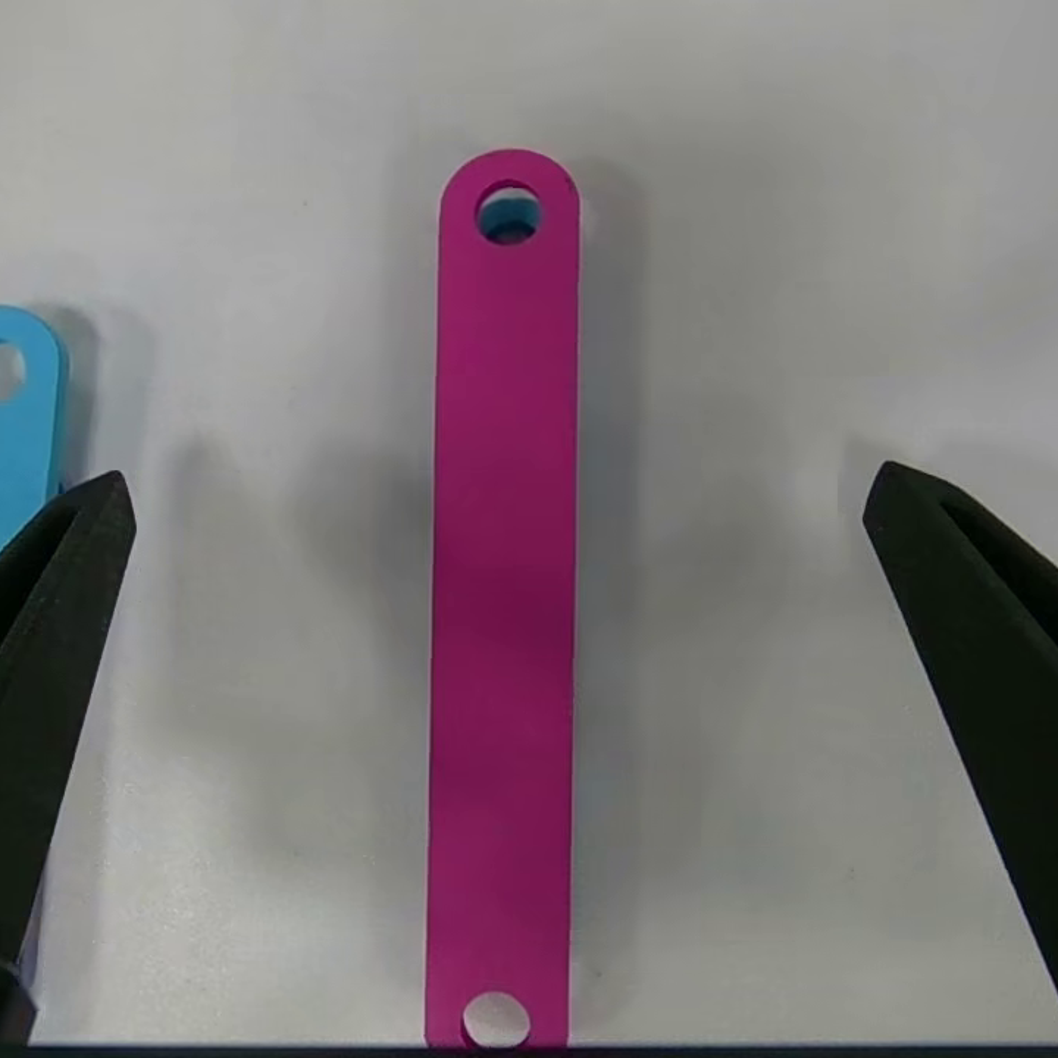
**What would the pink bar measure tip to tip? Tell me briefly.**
I'd put the pink bar at 11.7 cm.

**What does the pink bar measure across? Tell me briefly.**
Approximately 1.9 cm.

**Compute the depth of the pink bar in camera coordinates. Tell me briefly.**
About 13.2 cm.

